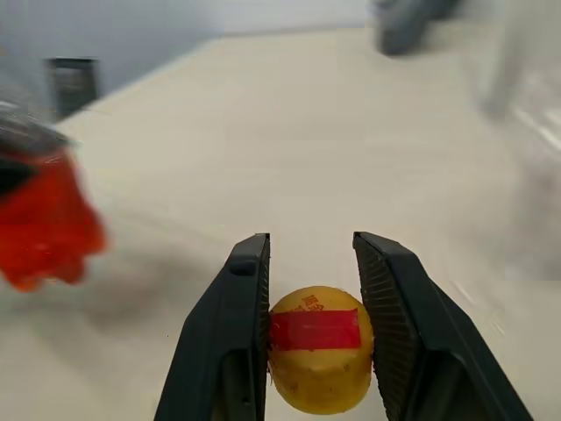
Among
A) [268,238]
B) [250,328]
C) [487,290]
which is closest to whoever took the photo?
[250,328]

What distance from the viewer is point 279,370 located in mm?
76

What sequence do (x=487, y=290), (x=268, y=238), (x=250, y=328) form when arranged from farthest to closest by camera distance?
1. (x=487, y=290)
2. (x=268, y=238)
3. (x=250, y=328)

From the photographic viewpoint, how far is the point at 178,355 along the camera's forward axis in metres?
0.061

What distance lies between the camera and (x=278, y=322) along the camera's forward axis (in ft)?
0.259

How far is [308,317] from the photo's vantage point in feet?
0.254

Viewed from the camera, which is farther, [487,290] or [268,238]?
[487,290]

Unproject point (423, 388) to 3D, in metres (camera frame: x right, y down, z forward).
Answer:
(0.028, 0.033, 0.063)

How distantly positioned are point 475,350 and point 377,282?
0.025 metres

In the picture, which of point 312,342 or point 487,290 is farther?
point 487,290

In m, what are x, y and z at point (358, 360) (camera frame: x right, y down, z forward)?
(0.017, 0.031, 0.072)

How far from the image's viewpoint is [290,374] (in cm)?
7.4

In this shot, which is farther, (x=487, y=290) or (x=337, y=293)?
(x=487, y=290)

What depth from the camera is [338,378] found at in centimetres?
7.1

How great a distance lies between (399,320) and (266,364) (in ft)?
0.095

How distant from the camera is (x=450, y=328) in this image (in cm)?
6.2

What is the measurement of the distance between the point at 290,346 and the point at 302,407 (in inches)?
0.59

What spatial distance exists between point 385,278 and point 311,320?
0.062 ft

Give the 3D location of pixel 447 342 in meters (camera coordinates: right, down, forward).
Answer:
(0.030, 0.023, 0.060)

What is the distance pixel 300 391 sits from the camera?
0.242 feet

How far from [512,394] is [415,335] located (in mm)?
17

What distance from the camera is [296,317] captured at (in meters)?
0.078

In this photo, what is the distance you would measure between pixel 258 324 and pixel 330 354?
19mm
